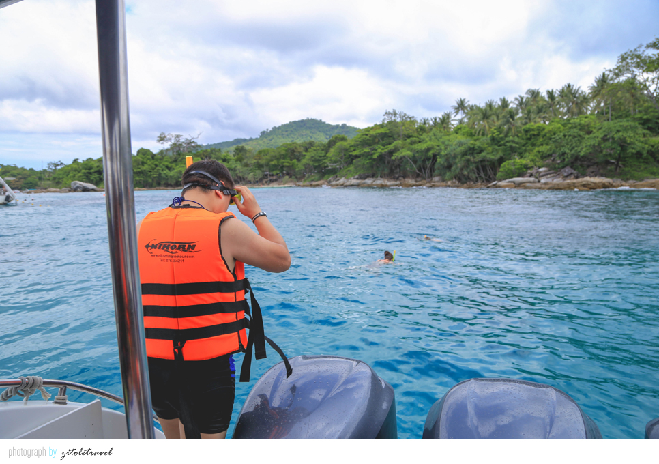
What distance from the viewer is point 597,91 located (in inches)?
1764

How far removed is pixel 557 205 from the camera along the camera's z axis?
19.7 metres

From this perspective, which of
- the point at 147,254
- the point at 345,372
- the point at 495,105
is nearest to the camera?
the point at 147,254

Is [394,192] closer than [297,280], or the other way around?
[297,280]

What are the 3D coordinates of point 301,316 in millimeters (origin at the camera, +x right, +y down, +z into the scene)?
(-429, 1308, 5633)

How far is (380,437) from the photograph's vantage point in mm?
1490

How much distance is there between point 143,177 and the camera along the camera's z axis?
65.9 meters

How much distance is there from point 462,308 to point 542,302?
4.08 ft

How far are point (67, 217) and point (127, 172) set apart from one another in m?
27.6

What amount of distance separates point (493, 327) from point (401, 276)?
2678 millimetres

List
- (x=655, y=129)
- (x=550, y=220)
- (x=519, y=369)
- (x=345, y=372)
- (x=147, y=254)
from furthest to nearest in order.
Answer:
(x=655, y=129), (x=550, y=220), (x=519, y=369), (x=345, y=372), (x=147, y=254)

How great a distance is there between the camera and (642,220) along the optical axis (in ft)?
44.5

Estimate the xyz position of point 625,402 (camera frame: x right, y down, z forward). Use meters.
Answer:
(2.64, 1.52, 3.24)

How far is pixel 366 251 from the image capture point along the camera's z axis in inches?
389

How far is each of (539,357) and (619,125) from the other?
3818cm

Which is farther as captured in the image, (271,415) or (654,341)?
(654,341)

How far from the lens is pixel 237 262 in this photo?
1510 millimetres

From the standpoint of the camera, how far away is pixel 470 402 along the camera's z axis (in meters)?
1.50

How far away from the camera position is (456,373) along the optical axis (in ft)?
12.3

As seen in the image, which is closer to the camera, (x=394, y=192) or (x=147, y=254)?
(x=147, y=254)

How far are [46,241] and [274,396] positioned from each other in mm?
15789

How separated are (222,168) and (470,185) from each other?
1843 inches

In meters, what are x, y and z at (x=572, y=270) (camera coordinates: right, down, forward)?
(4.82, 0.77, 7.21)
